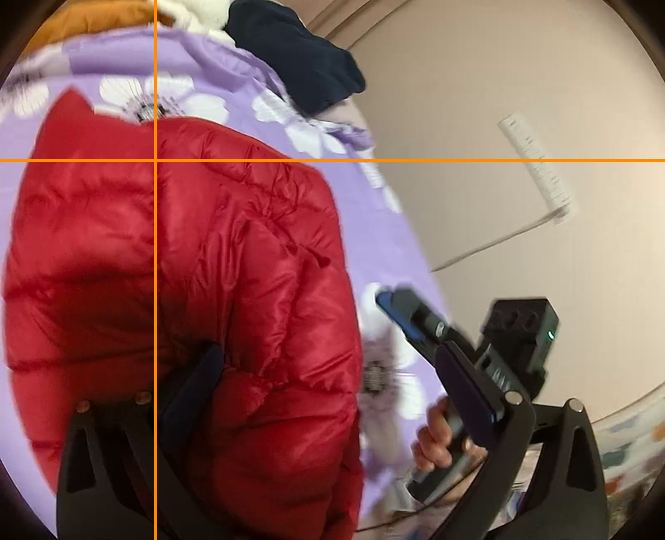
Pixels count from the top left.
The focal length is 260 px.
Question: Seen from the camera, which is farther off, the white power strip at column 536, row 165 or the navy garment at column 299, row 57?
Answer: The white power strip

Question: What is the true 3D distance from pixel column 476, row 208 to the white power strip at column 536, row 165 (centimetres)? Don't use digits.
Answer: Thirty-four centimetres

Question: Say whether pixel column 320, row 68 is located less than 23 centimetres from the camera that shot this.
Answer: No

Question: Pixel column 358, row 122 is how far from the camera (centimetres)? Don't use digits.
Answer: Fifty-six centimetres

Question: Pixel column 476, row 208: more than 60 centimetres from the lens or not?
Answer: Yes

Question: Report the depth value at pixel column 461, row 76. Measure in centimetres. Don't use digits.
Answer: Seventy-nine centimetres

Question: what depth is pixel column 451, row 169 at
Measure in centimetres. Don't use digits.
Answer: Ninety-two centimetres

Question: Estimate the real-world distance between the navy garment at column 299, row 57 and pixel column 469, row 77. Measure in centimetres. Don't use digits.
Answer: Ninety-three centimetres

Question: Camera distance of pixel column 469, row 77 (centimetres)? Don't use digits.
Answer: Seventy-seven centimetres

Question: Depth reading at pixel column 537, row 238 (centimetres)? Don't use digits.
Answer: Seventy-four centimetres

